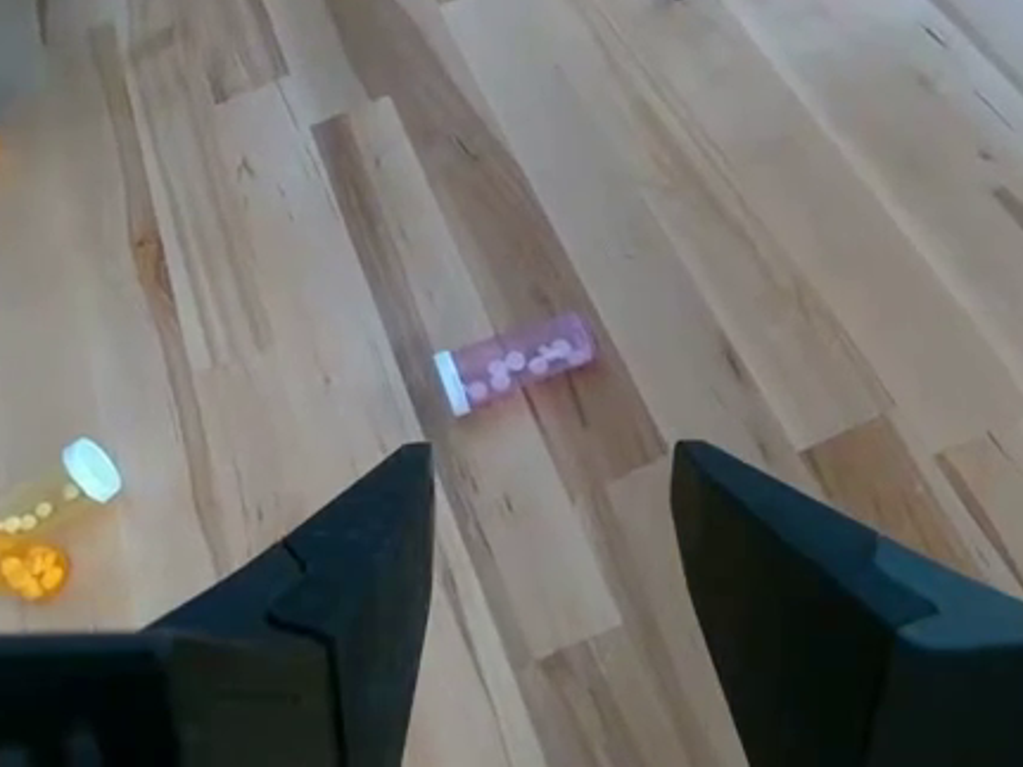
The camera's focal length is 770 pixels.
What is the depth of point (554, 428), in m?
0.310
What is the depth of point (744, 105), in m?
0.365
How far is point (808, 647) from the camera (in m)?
0.070
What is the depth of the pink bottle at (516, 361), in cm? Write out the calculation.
True size ≈ 6.5 cm
Opposite edges: (445, 385), (594, 336)
Size in pixels = √((594 - 445)² + (385 - 336)²) = 157 px
Depth = focal length × true size / size in pixels = 770 × 6.5 / 157 = 31.9 cm
